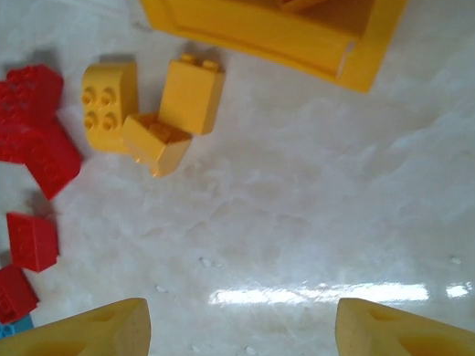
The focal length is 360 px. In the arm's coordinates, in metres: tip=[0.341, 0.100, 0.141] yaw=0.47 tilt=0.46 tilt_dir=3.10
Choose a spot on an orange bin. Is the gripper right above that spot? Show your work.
Orange bin: pixel (268, 21)
Going straight down, the gripper lands at: (330, 193)
Offset right in the picture ≈ -0.024 m
Offset up in the picture ≈ 0.088 m
Picture right, in the arm's axes = (cos(yaw), sin(yaw)) = (cos(0.47), sin(0.47)) = (0.892, 0.453)
Picture up, in the arm's axes = (-sin(yaw), cos(yaw)) = (-0.453, 0.892)
Move = offset right × picture right + offset up × picture up = -0.024 × (0.892, 0.453) + 0.088 × (-0.453, 0.892) = (-0.061, 0.068) m
Target = tip + move = (0.341, 0.100) + (-0.061, 0.068) = (0.280, 0.168) m
Length of the move = √((-0.061)² + 0.068²) = 0.091 m
Lined up (within 0.02 m)? 0.091 ≥ 0.02, so no
